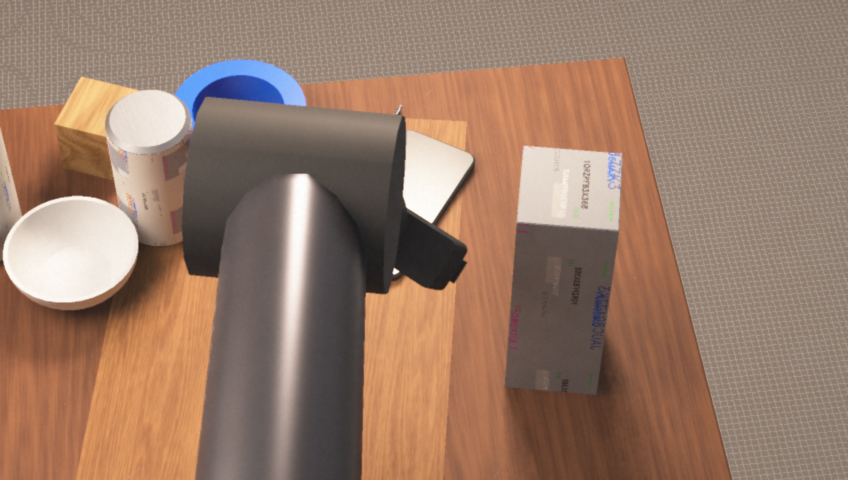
Tell me how far into the scene the can located at (150, 162) sits, measured from the camera.
Answer:
The can located at (150, 162) sits about 1.47 m away.
Tell me how far into the scene the spot at pixel (757, 189) sits, measured from the camera.
Answer:
The spot at pixel (757, 189) sits about 2.82 m away.
Tell me how far into the scene the box located at (563, 268) sits, measured from the camera.
Answer:
The box located at (563, 268) sits about 1.36 m away.
Tell me how far into the scene the bowl located at (71, 252) sits, measured from the camera.
Answer:
The bowl located at (71, 252) sits about 1.55 m away.
Tell me how far into the scene the spot at pixel (535, 357) sits, measured from the camera.
Answer:
The spot at pixel (535, 357) sits about 1.44 m away.
Tell me how far into the scene the spot at pixel (674, 391) sits, measured from the camera.
Answer:
The spot at pixel (674, 391) sits about 1.48 m away.
Quick one: depth of the spot at pixel (588, 306)?
Answer:
Looks like 1.39 m.
Quick one: the spot at pixel (597, 179) nearer the lens than the spot at pixel (54, 91)?
Answer:
Yes.
